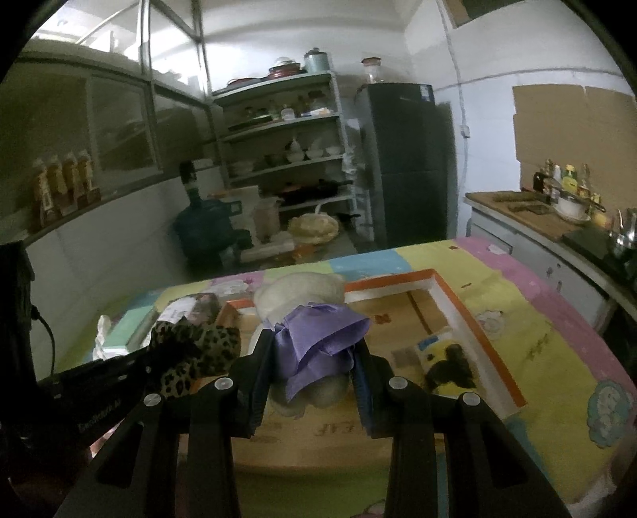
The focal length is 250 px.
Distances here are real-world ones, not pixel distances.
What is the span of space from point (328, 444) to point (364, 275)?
0.28 m

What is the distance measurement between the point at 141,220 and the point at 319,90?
186.8cm

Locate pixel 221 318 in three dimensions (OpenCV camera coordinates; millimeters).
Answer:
(-122, 63, 309)

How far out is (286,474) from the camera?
0.473 ft

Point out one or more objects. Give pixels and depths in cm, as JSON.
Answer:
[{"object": "shallow cardboard tray", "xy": [470, 319], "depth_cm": 21.8}, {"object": "white plush toy", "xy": [299, 291], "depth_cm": 14.5}]

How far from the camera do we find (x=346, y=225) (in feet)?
6.67

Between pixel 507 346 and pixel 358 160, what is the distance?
83.21 inches

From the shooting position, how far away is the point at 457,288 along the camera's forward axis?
31.0 centimetres

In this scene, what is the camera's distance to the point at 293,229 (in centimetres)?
135.3

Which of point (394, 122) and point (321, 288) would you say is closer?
point (321, 288)

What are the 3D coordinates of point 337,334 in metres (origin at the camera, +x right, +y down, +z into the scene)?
(0.010, 0.026, 0.100)

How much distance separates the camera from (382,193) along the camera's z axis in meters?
1.76

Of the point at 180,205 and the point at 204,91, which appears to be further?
the point at 204,91

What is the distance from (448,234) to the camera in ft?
6.57

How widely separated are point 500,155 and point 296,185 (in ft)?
5.42

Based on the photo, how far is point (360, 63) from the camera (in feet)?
5.36

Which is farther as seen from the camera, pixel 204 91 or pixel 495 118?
pixel 204 91

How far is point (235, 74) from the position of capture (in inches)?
64.53
